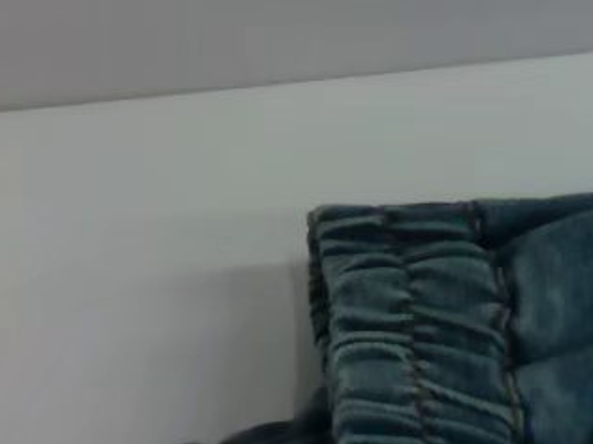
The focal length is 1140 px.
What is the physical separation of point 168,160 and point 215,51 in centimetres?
3.8

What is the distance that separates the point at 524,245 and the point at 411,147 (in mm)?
56

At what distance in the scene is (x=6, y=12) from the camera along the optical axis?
32.2 cm

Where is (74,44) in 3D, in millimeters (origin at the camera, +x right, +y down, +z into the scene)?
(-66, -53, 337)

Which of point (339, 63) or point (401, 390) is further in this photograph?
point (339, 63)

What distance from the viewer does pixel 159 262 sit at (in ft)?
1.036

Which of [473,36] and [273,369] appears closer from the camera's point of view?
[273,369]

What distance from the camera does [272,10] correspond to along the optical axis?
0.347m

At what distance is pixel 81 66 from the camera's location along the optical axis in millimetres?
344

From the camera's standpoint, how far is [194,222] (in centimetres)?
32.7

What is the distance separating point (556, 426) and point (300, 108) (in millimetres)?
131

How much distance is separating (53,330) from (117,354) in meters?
0.019

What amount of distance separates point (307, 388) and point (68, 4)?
0.129 m

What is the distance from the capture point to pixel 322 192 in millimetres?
340

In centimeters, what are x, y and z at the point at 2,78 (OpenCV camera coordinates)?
(-8.9, -4.4, 34.0)

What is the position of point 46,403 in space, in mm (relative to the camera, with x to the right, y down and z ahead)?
(-62, 45, 281)

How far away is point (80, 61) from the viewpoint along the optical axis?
342 mm

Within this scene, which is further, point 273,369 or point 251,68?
point 251,68

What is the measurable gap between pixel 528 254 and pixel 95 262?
117mm

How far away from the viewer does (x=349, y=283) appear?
0.300 metres

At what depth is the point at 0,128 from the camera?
34.7cm
